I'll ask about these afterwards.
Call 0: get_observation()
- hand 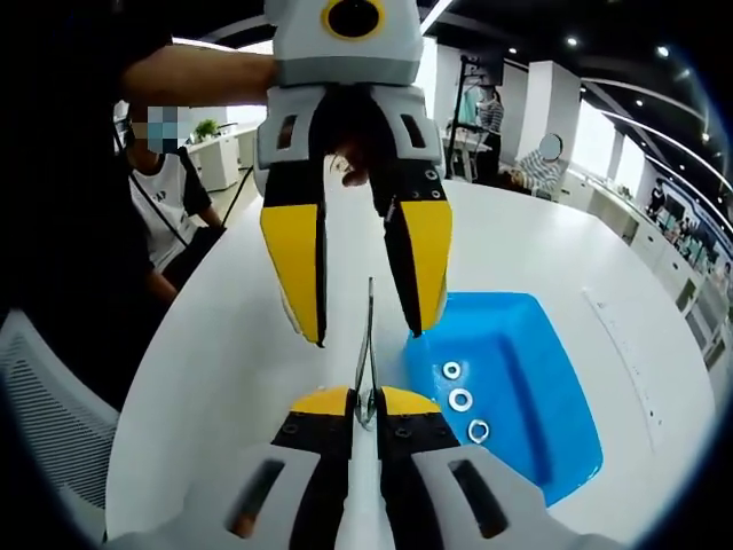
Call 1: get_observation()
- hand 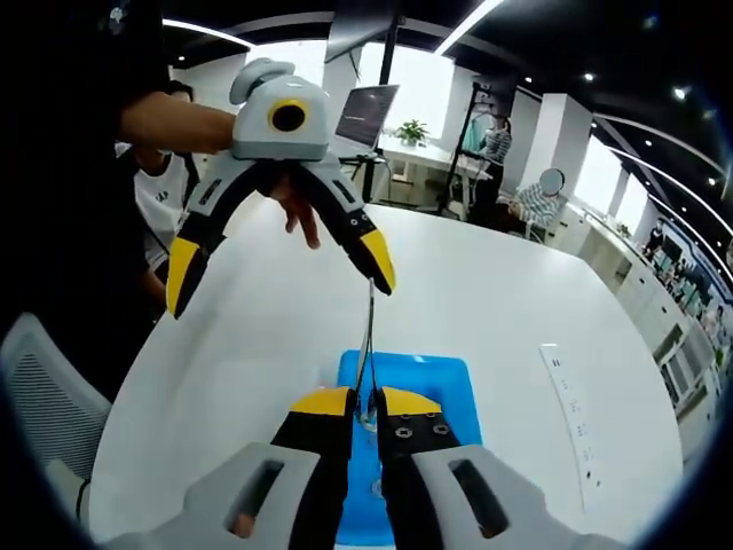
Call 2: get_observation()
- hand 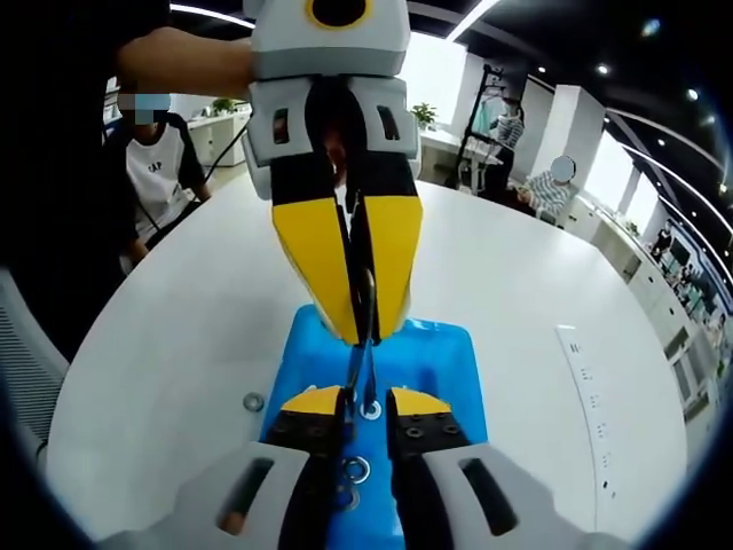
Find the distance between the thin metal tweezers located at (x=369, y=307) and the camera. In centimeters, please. Somewhere near 7.3 cm.
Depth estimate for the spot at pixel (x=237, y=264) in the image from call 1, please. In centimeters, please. That's 36.3 cm.
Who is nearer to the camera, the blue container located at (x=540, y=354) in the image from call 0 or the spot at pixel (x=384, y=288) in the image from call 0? The blue container located at (x=540, y=354) in the image from call 0 is closer to the camera.
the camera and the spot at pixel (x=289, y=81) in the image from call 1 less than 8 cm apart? No.
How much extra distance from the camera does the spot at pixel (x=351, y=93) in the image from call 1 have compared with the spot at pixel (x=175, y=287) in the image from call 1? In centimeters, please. Just about 64.2 cm.
